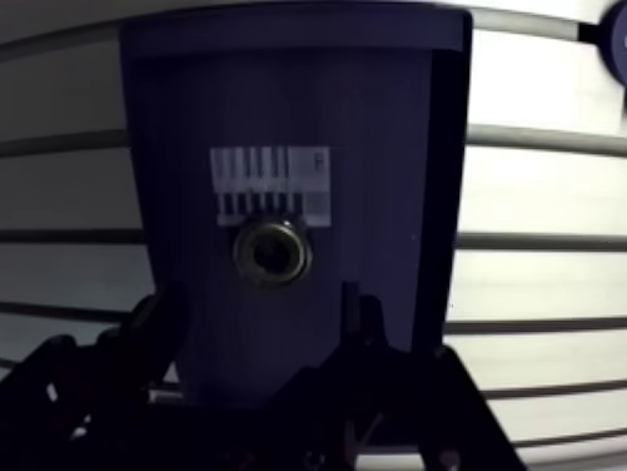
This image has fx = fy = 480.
<question>Is point (10, 207) further away from the camera than point (185, 50)? Format: JSON</question>
<answer>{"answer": true}</answer>
<question>Checking: how far is point (213, 216) from my camera right now (cm)? Roughly is fine. Format: JSON</question>
<answer>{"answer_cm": 21}</answer>
<question>What's the camera's distance to point (323, 174) (cm)? Roughly is fine. Format: JSON</question>
<answer>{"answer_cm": 20}</answer>
<question>Quick one: depth of point (336, 268) (cm)? Roughly is fine. Format: JSON</question>
<answer>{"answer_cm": 22}</answer>
